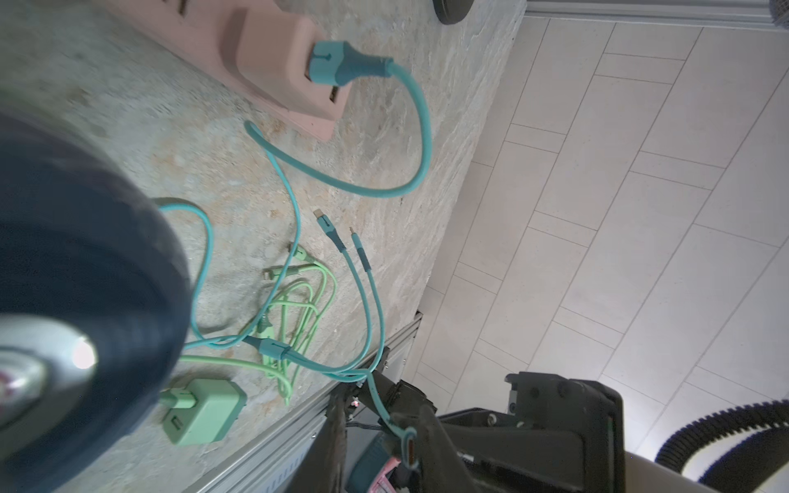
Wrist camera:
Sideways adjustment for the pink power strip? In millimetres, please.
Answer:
left 48 mm
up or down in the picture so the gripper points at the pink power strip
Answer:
up
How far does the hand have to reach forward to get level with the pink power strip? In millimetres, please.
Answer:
74 mm
